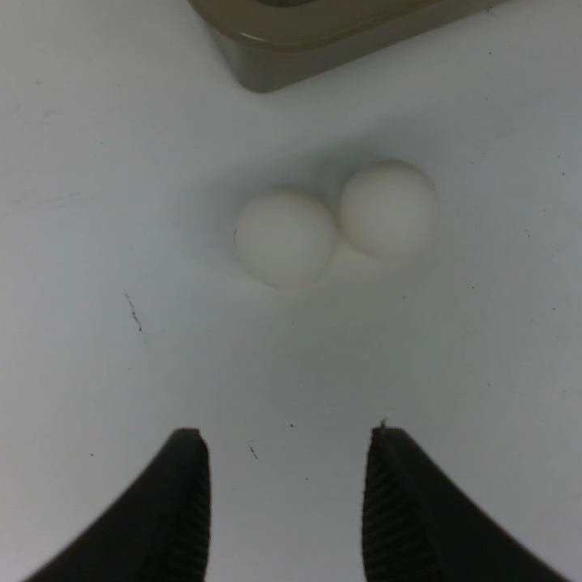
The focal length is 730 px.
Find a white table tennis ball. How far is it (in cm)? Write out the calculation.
Pixel: (389, 198)
Opposite edges: (339, 209), (438, 209)
Size in the image = 438 - 339 = 99 px
True size ≈ 4.0 cm
Distance = focal length · true size / size in the image = 730 · 4.0 / 99 = 29.5 cm
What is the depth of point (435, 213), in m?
0.299
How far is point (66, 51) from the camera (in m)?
0.319
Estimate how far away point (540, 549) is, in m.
0.295
